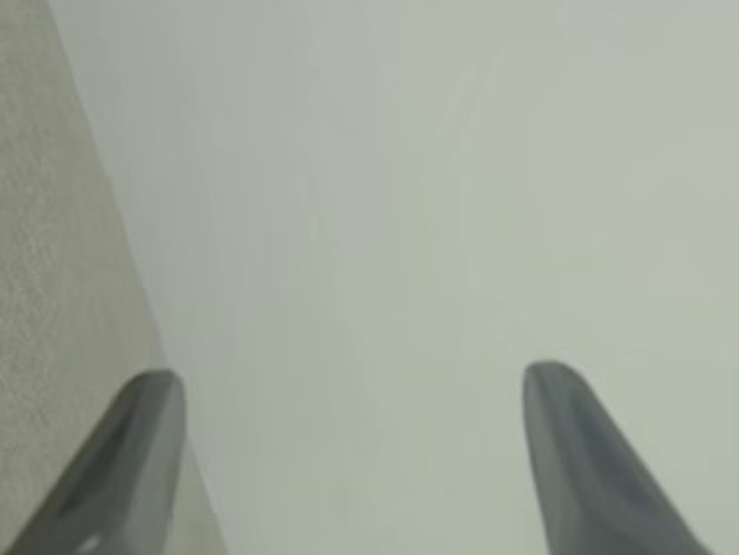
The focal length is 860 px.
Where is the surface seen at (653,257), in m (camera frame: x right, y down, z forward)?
(0.230, -0.016, 0.693)

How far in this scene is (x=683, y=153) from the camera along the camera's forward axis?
0.648 m

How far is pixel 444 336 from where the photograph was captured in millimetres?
727

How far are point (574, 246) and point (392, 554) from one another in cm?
38.3

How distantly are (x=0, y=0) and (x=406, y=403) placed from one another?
51.5 centimetres

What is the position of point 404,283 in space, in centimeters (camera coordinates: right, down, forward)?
(2.8, 0.5, 69.8)

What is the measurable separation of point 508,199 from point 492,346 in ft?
0.458

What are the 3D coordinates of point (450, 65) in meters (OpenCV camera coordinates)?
(0.056, -0.147, 0.609)

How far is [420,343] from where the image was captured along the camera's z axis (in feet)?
2.398

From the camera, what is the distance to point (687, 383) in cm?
76.2

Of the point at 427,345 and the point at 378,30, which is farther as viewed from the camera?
the point at 427,345

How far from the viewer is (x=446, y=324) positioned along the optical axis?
720 mm

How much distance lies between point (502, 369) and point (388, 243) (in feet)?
0.531

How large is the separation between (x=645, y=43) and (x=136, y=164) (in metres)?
0.373

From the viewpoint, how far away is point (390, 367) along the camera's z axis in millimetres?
742

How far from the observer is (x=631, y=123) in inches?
24.95

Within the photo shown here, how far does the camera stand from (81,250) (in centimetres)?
37.6

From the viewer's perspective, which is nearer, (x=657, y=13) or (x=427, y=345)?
(x=657, y=13)

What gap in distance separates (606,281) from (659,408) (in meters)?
0.152

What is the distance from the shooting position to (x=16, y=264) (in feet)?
1.010
